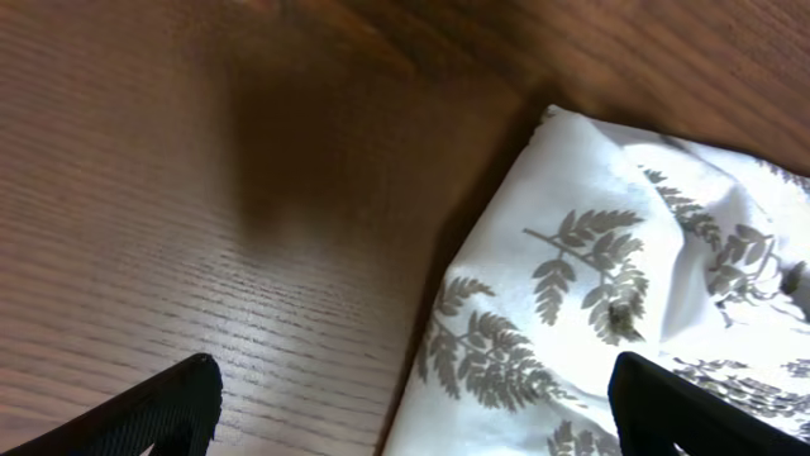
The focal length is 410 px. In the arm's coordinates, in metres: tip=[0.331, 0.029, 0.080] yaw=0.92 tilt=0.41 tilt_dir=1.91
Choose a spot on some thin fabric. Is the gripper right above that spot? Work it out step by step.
Thin fabric: at (634, 252)
Spot straight below the gripper: (357, 280)
Error right in the picture ≈ 0.093 m
Error up in the picture ≈ 0.020 m
Picture right, in the arm's axes = (cos(yaw), sin(yaw)) = (cos(0.92), sin(0.92)) = (0.606, 0.796)
Picture up, in the arm's axes = (-sin(yaw), cos(yaw)) = (-0.796, 0.606)
Move = error right × picture right + error up × picture up = 0.093 × (0.606, 0.796) + 0.020 × (-0.796, 0.606) = (0.040, 0.086) m
Goal = tip + move = (0.331, 0.029) + (0.040, 0.086) = (0.371, 0.115) m
Length of the move = √(0.040² + 0.086²) = 0.095 m
Lined up (within 0.02 m)? 0.095 ≥ 0.02, so no
